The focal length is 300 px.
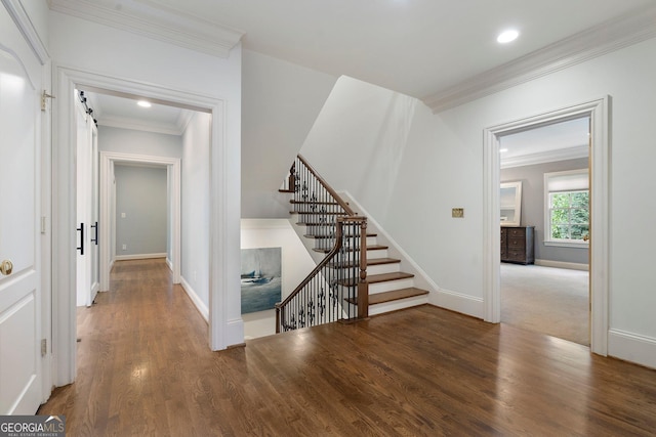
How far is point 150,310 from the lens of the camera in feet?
12.3

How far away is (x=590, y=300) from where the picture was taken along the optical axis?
8.79ft

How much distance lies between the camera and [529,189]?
8.05 metres

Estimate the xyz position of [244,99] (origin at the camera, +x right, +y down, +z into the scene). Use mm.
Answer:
(-933, -1328, 3381)

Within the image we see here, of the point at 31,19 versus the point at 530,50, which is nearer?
the point at 31,19

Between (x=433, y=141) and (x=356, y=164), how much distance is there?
5.77ft

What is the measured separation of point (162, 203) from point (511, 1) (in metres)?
8.72

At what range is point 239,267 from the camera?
8.95 feet

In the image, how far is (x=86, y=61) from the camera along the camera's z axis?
2.16 m

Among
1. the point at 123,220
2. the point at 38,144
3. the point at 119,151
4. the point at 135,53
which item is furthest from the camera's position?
the point at 123,220

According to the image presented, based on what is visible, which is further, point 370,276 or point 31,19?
point 370,276

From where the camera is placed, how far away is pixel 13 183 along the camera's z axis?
1.54 meters

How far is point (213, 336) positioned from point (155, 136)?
4070mm

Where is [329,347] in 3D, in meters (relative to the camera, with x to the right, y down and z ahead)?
(0.01, 1.15, 2.69)

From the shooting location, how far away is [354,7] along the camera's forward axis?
88.4 inches

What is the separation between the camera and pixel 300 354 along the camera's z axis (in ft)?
8.36

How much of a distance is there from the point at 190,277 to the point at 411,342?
3.25 m

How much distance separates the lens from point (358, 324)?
3.29 meters

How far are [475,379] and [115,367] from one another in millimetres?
2710

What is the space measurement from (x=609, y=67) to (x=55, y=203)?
14.5 feet

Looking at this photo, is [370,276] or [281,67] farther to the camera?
[370,276]

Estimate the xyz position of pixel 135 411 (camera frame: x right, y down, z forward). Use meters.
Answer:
(-1.14, 1.15, 1.80)

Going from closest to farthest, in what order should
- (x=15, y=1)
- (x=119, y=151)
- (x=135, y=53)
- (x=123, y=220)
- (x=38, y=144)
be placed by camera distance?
(x=15, y=1) → (x=38, y=144) → (x=135, y=53) → (x=119, y=151) → (x=123, y=220)
